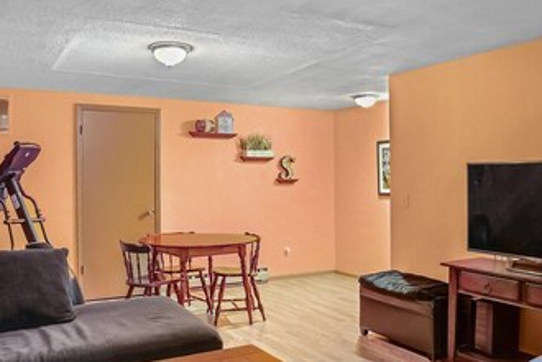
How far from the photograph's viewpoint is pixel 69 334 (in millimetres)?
2626

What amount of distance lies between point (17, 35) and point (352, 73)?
262cm

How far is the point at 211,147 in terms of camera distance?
6.04 meters

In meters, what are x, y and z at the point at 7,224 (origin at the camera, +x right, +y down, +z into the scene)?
(-2.40, 0.40, 4.62)

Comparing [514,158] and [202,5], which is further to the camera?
[514,158]

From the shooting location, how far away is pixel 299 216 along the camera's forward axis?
263 inches

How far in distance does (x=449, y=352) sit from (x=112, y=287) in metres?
3.52

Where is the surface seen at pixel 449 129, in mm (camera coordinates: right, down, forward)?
(1409, -405, 4112)

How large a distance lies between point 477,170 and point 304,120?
11.0 feet

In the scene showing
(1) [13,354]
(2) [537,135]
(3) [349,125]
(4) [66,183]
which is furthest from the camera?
(3) [349,125]

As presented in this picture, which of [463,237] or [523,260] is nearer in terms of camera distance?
[523,260]

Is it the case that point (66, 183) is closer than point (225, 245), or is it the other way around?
point (225, 245)

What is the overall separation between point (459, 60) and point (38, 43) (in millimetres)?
3073

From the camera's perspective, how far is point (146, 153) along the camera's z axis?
5.63 m

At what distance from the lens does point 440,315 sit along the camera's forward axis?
11.6 feet

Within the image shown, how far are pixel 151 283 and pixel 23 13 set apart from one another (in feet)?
7.39

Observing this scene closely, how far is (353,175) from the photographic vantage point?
21.6ft

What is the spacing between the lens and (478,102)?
3.89m

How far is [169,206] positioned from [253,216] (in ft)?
3.62

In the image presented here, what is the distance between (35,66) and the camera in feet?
13.5

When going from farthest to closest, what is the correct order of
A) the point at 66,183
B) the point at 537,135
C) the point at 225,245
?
the point at 66,183 → the point at 225,245 → the point at 537,135

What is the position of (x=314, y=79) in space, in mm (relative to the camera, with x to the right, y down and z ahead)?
(397, -925, 4767)

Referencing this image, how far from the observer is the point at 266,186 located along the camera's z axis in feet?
21.1
